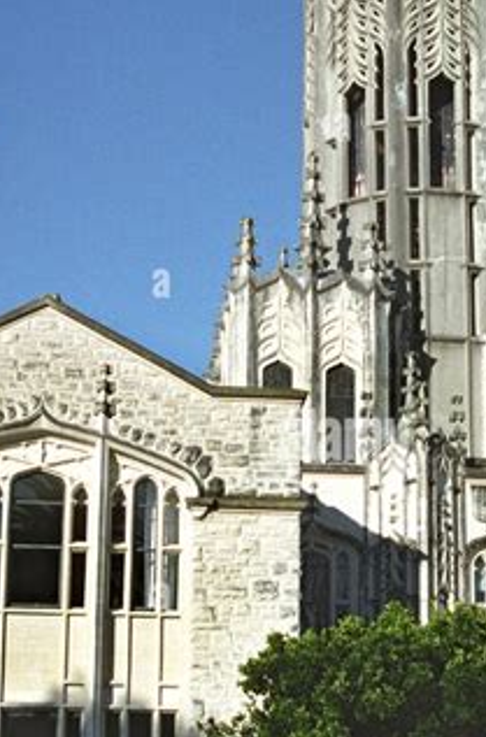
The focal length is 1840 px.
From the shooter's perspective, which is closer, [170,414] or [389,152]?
[170,414]

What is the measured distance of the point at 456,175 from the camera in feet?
219

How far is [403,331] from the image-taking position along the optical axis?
193ft

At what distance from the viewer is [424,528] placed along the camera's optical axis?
150 ft

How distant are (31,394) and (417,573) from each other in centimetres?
1431

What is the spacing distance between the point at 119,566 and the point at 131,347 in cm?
413

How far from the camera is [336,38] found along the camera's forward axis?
70578 mm

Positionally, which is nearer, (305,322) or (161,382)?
(161,382)

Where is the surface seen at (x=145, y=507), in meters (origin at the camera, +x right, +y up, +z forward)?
(-1.83, -2.61, 34.52)

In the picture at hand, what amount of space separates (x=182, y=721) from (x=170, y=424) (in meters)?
5.56

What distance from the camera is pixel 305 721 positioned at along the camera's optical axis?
30.7m

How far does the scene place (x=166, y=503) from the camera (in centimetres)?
3454

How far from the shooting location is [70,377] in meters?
34.8

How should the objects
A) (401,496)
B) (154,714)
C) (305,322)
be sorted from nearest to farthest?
(154,714) < (401,496) < (305,322)

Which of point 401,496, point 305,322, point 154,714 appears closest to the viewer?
point 154,714

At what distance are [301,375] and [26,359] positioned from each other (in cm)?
2242

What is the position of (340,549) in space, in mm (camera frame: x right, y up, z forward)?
(2452, -4561, 46230)

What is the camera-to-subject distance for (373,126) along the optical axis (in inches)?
2667

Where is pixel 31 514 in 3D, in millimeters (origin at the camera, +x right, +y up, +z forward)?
(-3906, -2709, 34222)

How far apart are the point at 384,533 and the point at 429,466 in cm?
208

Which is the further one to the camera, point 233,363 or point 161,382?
point 233,363

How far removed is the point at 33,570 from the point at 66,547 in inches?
29.7

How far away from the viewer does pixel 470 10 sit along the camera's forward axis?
6835cm
